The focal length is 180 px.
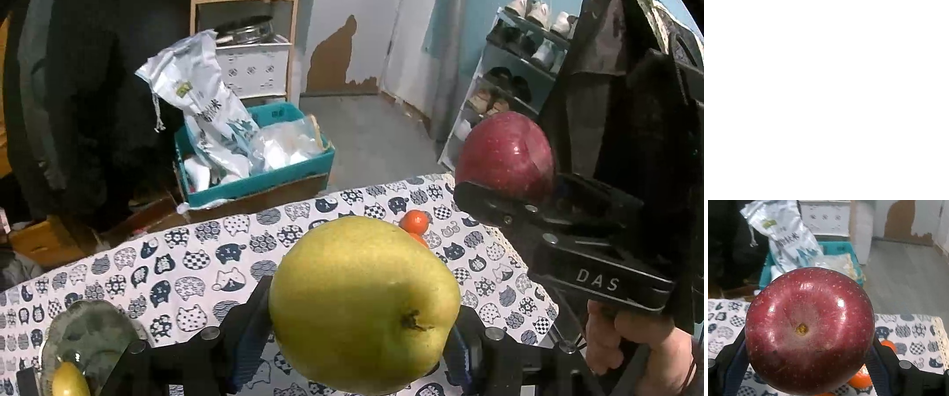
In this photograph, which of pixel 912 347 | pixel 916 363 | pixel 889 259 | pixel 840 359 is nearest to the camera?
pixel 840 359

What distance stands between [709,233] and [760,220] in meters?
0.21

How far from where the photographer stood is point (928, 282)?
46.07 inches

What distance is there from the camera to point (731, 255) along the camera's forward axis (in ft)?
2.19

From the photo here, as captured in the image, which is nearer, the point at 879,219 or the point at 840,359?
the point at 840,359

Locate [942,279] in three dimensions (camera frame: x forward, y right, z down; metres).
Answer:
(1.202, 0.912, -0.126)

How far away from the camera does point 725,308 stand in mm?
426

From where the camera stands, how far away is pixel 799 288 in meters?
0.08

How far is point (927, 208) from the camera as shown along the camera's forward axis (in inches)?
52.93

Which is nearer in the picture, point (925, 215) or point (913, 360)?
point (913, 360)

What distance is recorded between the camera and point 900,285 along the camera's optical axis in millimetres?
1134

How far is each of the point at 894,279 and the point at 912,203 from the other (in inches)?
31.45

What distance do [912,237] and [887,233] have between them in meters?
0.28

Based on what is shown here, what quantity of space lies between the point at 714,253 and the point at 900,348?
0.70 meters

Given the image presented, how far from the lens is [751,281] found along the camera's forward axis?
0.93 metres

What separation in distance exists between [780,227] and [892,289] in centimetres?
80.5

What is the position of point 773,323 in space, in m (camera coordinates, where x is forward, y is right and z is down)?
(0.076, -0.024, 0.012)

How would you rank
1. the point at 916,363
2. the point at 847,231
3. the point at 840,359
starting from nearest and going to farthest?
1. the point at 840,359
2. the point at 916,363
3. the point at 847,231

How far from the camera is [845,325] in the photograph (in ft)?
0.24

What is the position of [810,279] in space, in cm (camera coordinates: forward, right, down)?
(8.1, -0.8, -0.8)

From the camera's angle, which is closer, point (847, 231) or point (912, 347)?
point (912, 347)

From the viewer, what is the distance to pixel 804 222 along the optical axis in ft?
2.36

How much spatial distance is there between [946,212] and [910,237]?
48.1 centimetres
